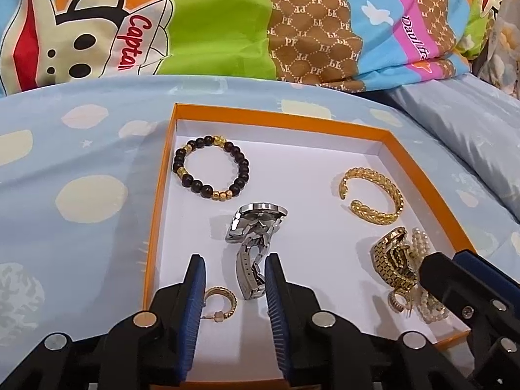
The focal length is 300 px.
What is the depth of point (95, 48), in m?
0.299
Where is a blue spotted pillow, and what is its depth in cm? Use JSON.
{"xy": [4, 238], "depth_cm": 14.3}
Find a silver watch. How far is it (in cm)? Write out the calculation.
Pixel: (254, 238)
Edges: (239, 285), (263, 202)
Size in pixels = sqrt((263 - 239)^2 + (285 - 202)^2) = 86 px
Actual size ≈ 4.9 cm
Depth = focal length * actual size / size in pixels = 300 * 4.9 / 86 = 17.1 cm
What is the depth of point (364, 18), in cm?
40.2
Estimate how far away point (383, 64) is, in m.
0.412
